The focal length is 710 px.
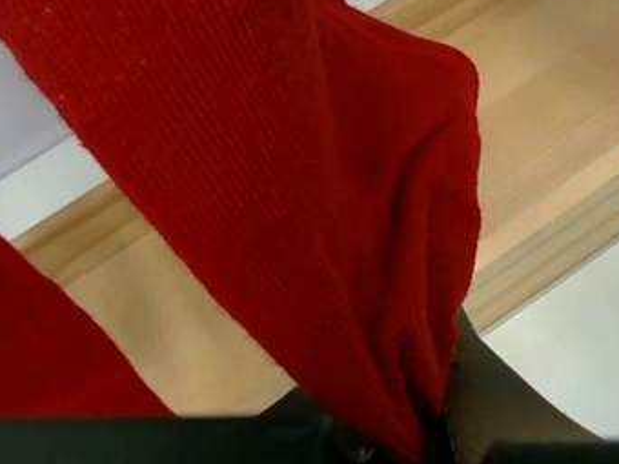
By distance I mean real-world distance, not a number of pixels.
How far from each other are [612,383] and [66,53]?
12.63 inches

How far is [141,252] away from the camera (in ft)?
1.707

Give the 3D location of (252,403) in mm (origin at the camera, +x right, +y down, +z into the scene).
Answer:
(-30, 95, 407)

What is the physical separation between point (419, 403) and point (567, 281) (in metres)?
0.308

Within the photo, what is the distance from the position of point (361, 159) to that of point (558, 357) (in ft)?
0.918

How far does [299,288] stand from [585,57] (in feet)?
1.421

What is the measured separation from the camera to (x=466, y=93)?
0.392 feet

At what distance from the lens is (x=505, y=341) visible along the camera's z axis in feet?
1.192

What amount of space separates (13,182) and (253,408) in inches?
14.52

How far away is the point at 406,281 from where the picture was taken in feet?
0.302

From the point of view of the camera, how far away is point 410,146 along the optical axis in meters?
0.107

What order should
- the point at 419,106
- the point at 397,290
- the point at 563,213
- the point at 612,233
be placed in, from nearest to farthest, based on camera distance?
the point at 397,290 < the point at 419,106 < the point at 563,213 < the point at 612,233

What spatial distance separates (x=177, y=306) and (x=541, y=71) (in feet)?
0.931

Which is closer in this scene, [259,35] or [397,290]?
[259,35]

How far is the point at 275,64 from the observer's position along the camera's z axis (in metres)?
0.071

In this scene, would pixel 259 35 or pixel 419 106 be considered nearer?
pixel 259 35

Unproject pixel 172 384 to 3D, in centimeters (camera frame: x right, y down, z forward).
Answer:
(-7.9, 9.0, 43.9)

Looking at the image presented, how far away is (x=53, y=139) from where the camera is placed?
0.682 m

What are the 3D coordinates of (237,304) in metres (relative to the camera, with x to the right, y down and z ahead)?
(-0.007, 0.007, 0.071)

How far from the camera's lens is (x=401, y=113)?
10.9 centimetres

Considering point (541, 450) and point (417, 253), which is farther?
point (417, 253)

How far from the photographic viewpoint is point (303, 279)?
0.072 metres

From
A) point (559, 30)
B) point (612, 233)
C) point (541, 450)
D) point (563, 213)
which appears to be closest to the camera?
point (541, 450)
